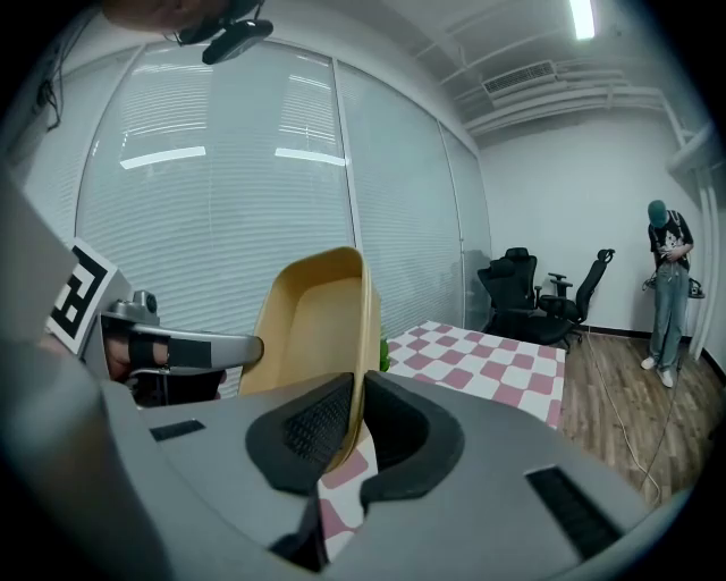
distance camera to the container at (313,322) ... 15.7 centimetres
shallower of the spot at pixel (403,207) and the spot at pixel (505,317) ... the spot at pixel (403,207)
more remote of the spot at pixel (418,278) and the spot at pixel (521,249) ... the spot at pixel (521,249)
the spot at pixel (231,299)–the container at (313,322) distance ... 49.5 centimetres
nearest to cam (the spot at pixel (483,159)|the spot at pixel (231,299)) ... the spot at pixel (231,299)
